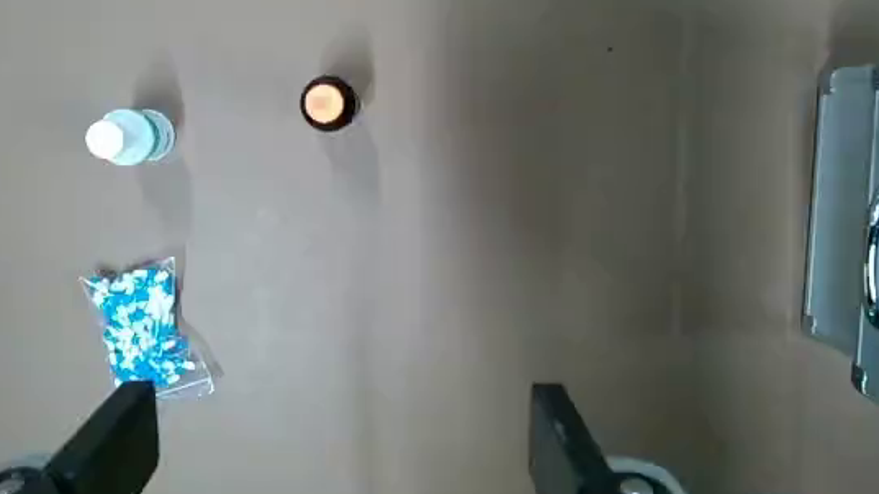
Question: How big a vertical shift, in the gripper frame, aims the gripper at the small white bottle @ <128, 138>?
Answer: 4.6 cm up.

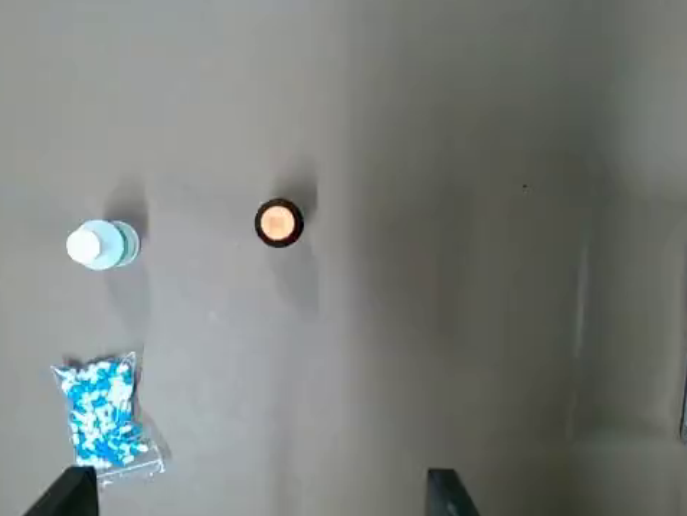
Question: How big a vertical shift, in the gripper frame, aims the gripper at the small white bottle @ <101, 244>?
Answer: 5.3 cm up.

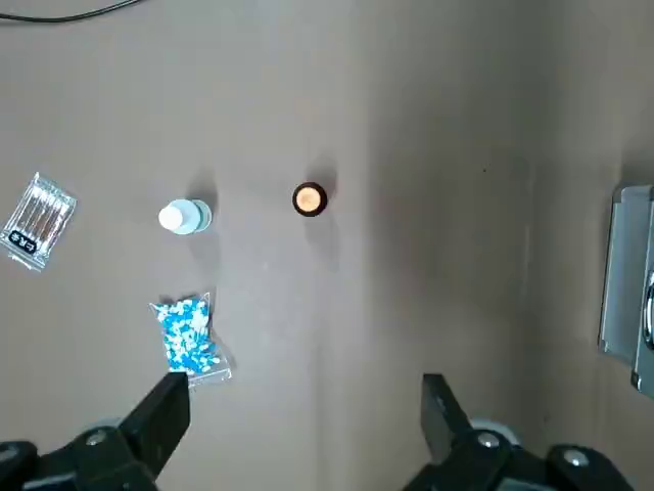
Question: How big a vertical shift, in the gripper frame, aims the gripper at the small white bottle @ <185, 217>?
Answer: 4.9 cm up.

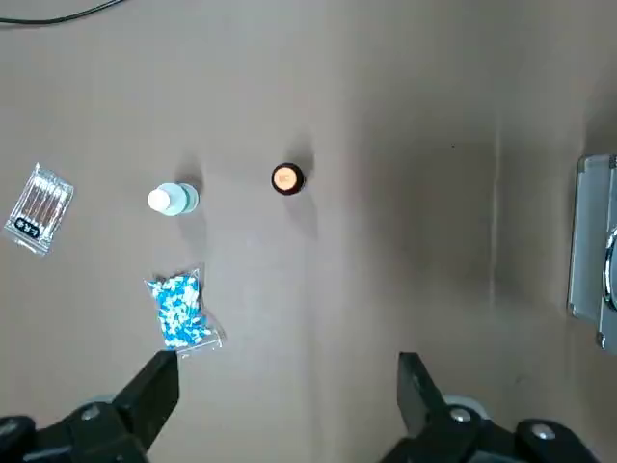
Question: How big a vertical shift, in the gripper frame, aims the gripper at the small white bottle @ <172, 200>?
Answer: 5.5 cm up.

